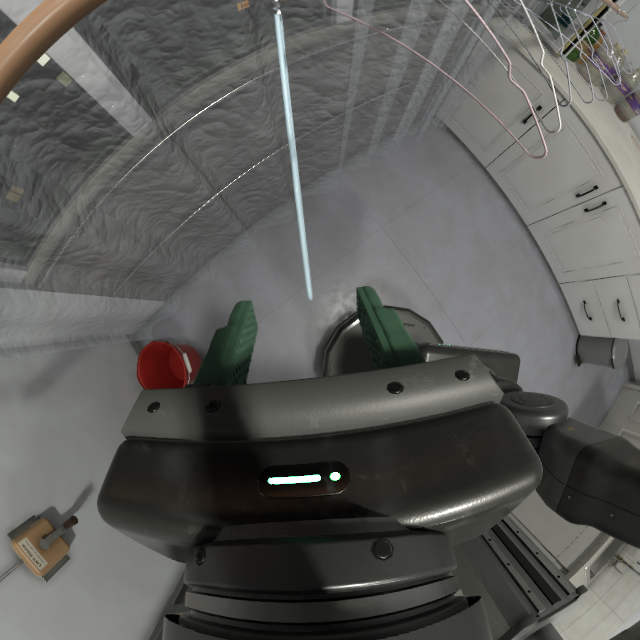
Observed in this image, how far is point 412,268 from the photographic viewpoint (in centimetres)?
135.3

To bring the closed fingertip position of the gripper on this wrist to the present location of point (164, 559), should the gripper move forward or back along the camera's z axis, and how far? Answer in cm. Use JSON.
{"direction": "forward", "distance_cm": 40.5}

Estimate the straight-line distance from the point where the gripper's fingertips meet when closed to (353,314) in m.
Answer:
1.096

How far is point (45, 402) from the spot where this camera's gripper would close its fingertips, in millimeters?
1053

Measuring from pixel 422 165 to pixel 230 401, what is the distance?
168.5 centimetres

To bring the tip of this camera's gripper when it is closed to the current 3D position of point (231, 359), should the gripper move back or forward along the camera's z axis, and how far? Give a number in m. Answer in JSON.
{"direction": "back", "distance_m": 0.053}

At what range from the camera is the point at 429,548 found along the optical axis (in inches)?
1.33

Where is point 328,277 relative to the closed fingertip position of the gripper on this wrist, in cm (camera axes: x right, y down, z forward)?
(5.1, -20.3, 118.8)

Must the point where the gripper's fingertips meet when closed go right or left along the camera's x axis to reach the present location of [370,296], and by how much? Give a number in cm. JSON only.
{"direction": "right", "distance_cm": 3.6}

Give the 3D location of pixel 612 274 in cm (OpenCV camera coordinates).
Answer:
(154.2, -24.0, 84.5)

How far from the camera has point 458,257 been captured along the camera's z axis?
1.354 meters

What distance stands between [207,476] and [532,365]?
191.7cm

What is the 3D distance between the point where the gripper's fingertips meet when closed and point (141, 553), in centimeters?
100.4

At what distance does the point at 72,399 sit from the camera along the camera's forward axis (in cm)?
70.2

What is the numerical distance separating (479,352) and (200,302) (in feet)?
4.234

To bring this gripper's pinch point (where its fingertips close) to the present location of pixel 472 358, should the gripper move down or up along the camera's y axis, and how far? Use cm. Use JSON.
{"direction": "down", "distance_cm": 1.9}

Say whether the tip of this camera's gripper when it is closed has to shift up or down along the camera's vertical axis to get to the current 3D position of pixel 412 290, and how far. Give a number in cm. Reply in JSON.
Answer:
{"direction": "up", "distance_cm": 14.4}

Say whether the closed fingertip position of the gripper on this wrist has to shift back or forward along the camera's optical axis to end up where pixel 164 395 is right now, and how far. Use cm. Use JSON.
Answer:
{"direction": "back", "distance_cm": 8.9}

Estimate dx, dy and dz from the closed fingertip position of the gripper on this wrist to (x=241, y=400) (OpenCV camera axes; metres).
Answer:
(-0.013, 0.029, -0.092)

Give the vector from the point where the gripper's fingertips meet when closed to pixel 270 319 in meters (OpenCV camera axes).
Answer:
(-0.237, 0.005, 1.189)
